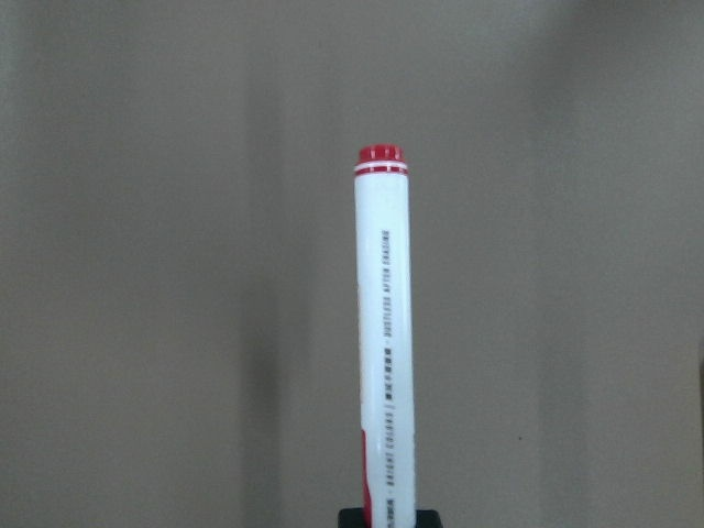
Tell me if point (244, 443) is nearer to the camera than 9 cm. Answer in JSON.

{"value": false}

Not the pixel distance, the real one: how far is point (216, 363) from point (546, 462), in cm? Answer in JSON.

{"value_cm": 15.8}

Point (216, 363) — depth, in cm? Answer in JSON.

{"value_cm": 23.1}

How much distance separates the camera from point (323, 350), in cm? Answer in JSON.

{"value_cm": 23.4}

